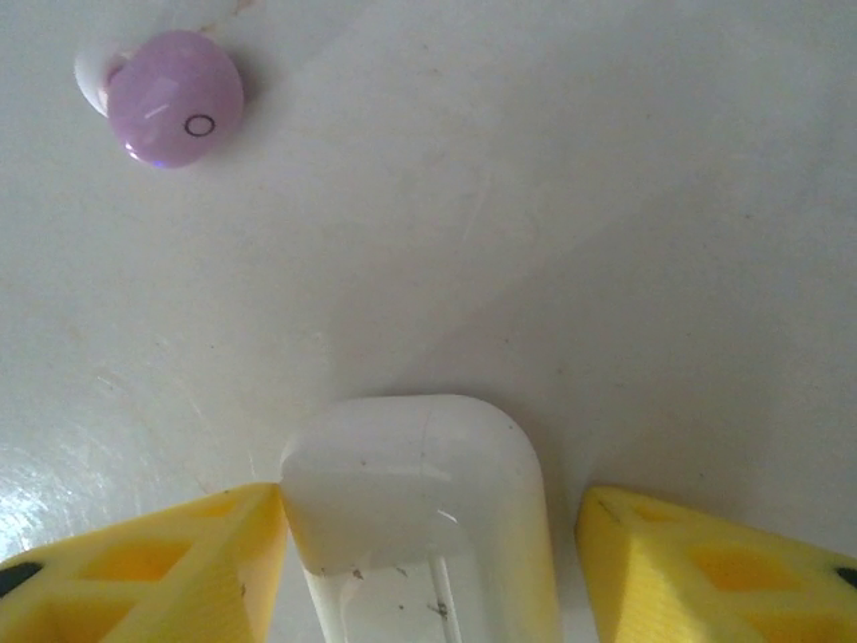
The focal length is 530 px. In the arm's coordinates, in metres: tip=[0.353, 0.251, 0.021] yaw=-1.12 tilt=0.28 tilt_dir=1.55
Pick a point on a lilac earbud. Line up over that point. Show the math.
Lilac earbud: at (177, 97)
Going straight down, the gripper lands at: (433, 509)
Offset right in the image ≈ -0.035 m
Offset up in the image ≈ 0.068 m
Image right, in the arm's axes = (cos(yaw), sin(yaw)) = (cos(-1.12), sin(-1.12)) = (0.436, -0.900)
Image up, in the arm's axes = (-sin(yaw), cos(yaw)) = (0.900, 0.436)
Move = offset right * image right + offset up * image up = -0.035 * (0.436, -0.900) + 0.068 * (0.900, 0.436) = (0.046, 0.061) m
Target = tip + move = (0.353, 0.251) + (0.046, 0.061) = (0.399, 0.312) m
Distance to move = sqrt(0.046^2 + 0.061^2) = 0.076 m
Lined up to begin with (within 0.02 m)? 0.076 >= 0.02, so no
